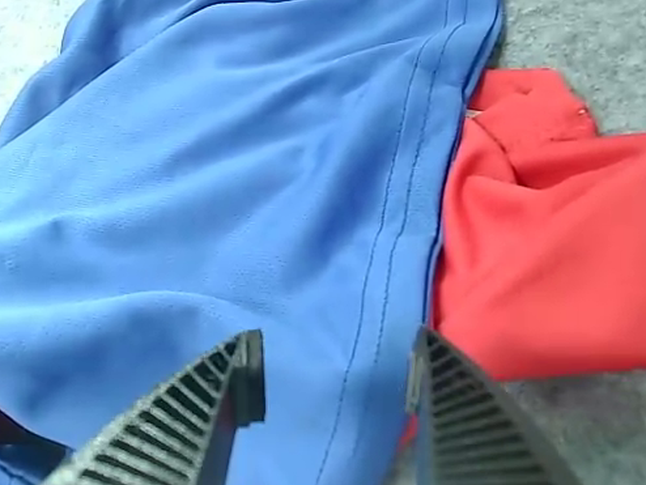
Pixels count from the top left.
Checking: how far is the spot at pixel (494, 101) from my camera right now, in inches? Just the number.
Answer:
7.9
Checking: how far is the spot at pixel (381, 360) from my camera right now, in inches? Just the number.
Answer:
6.1
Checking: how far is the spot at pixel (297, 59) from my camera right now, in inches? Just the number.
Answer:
8.8
